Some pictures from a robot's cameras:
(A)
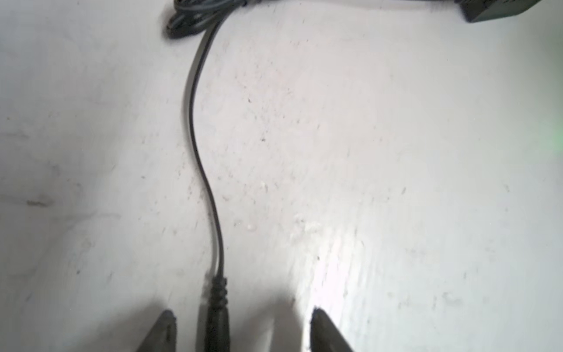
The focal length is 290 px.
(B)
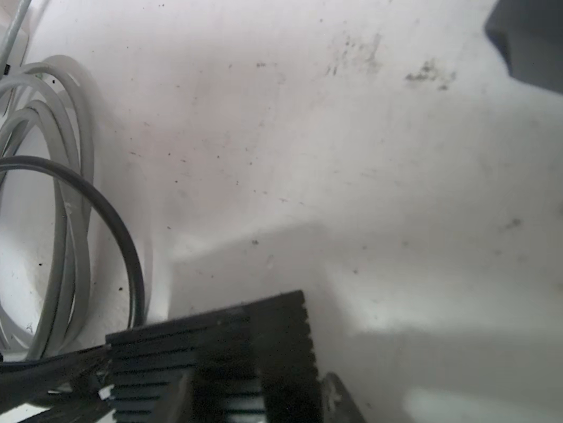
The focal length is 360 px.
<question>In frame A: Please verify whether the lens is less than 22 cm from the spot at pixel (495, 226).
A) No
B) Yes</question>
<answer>B)</answer>
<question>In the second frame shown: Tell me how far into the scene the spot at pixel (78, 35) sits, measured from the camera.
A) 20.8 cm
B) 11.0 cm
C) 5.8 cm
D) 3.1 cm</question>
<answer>A)</answer>
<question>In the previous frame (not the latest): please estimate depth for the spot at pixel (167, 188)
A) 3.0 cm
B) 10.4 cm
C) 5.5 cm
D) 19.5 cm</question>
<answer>B)</answer>
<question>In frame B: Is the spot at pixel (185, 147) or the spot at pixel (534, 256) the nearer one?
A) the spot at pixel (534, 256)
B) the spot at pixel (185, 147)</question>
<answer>A)</answer>
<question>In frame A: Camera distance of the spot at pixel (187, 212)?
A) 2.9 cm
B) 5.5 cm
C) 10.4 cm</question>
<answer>C)</answer>
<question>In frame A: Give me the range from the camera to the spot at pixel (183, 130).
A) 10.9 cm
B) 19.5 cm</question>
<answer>A)</answer>
